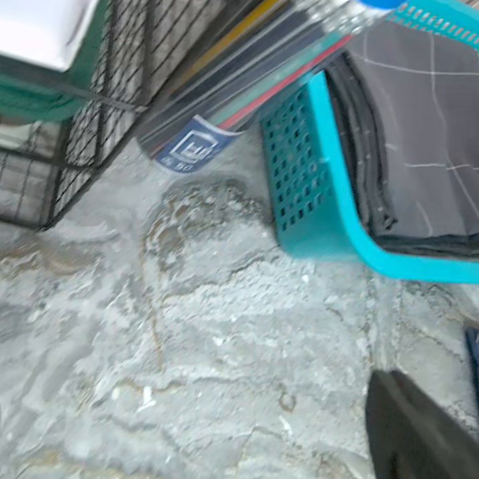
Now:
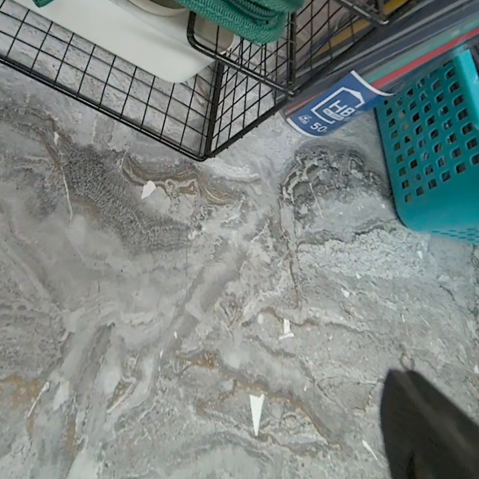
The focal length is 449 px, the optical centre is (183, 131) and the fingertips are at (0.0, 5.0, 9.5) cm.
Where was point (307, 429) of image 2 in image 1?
out of view
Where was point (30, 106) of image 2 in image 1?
out of view
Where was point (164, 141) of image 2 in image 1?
out of view
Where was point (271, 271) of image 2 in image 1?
[130, 336]
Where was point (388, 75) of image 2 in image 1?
[231, 117]
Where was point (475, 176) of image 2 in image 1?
[329, 210]
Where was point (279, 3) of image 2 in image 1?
[46, 90]
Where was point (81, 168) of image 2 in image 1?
out of view
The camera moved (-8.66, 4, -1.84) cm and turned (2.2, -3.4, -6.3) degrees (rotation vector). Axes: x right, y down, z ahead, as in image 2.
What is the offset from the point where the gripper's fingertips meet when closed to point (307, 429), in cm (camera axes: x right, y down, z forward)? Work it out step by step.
Match in image 1: out of view, so can't triangulate
Depth by eye ≈ 25.9 cm
Right of the camera ≈ 7.2 cm
Down from the camera ≈ 16.1 cm
From the fingertips = (right, down, depth) - fingertips = (7.2, 16.1, 25.9) - (0.0, 5.0, 9.5) = (7.2, 11.1, 16.4) cm
Is that point where the fingertips would close? no
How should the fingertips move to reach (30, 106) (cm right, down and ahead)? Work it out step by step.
Match in image 1: out of view, so can't triangulate
Depth by eye ≈ 26.1 cm
Right of the camera = (x - centre x) × depth / focal length = (30 - 183) × 26.1 / 449 = -8.9 cm
Down from the camera = (y - centre y) × depth / focal length = (106 - 131) × 26.1 / 449 = -1.5 cm
From the fingertips = (right, down, depth) - fingertips = (-8.9, -1.5, 26.1) - (0.0, 5.0, 9.5) = (-8.9, -6.5, 16.6) cm
Is that point where the fingertips would close? no
